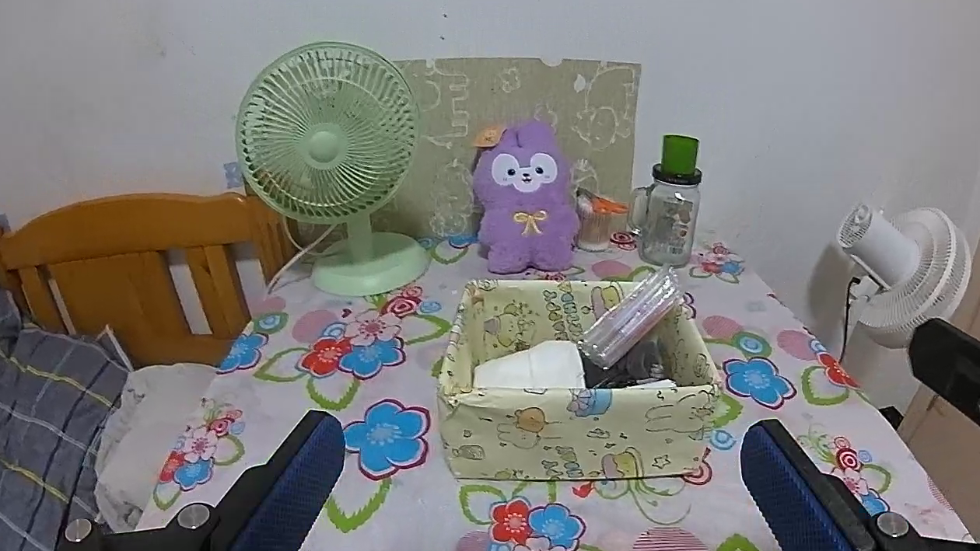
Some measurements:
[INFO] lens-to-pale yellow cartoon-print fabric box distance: 31.6 centimetres
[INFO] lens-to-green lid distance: 61.3 centimetres
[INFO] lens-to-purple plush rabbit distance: 63.4 centimetres
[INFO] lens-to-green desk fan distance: 45.0 centimetres
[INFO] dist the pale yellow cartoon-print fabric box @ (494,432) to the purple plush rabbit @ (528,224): 36.4 centimetres
